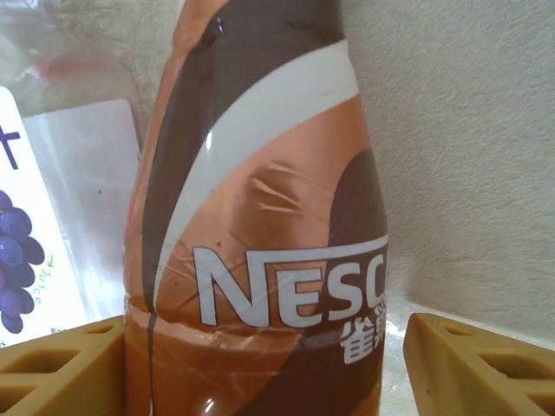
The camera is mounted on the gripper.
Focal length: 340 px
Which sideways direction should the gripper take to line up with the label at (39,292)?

Left

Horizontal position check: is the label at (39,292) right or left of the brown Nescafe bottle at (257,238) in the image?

Left

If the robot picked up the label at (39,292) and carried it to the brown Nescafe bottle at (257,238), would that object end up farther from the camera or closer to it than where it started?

Closer

